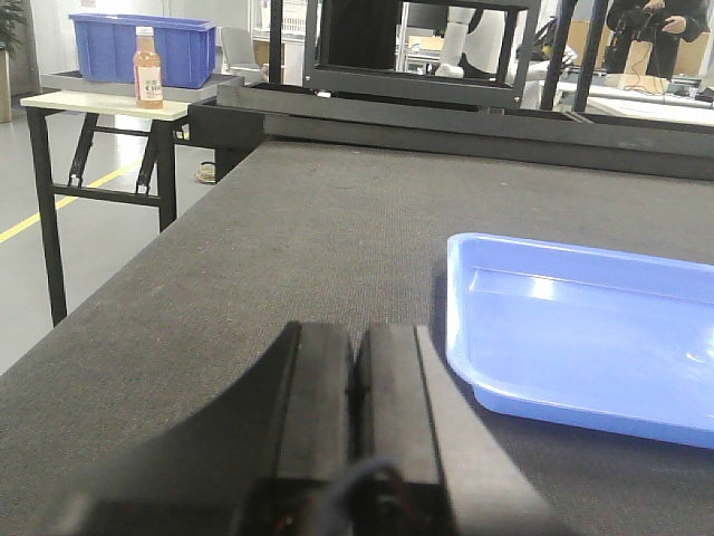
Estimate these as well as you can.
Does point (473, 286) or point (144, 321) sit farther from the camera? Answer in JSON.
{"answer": "point (473, 286)"}
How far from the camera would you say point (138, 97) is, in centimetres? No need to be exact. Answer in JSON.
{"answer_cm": 133}
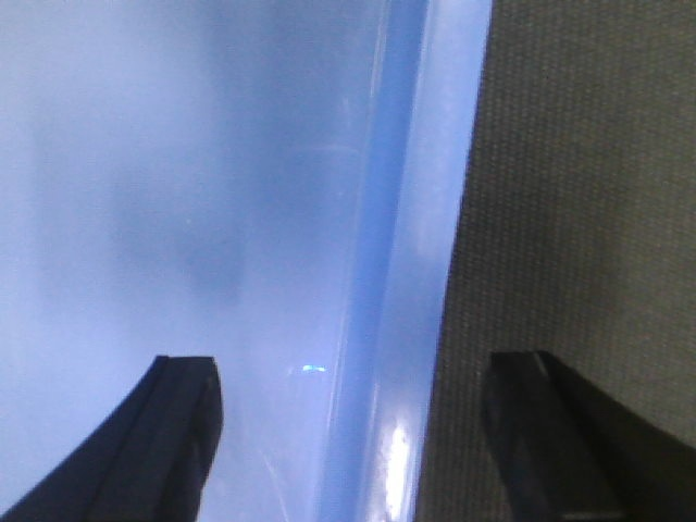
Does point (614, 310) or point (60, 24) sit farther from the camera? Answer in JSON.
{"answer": "point (614, 310)"}
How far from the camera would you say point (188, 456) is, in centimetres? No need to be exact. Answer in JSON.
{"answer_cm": 9}
